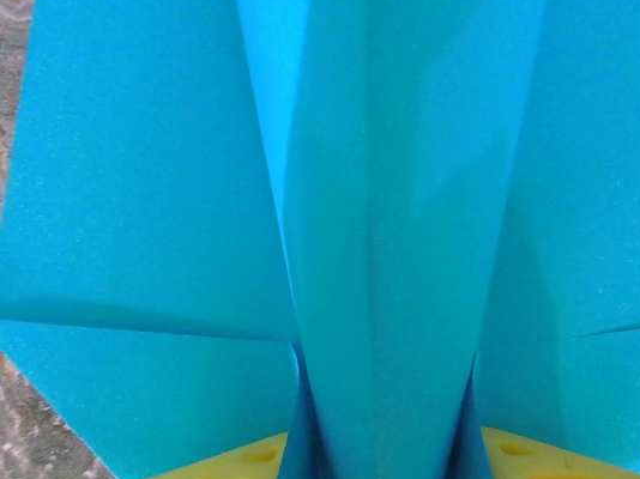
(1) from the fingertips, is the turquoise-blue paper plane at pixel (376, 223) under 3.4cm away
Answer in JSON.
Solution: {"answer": false}
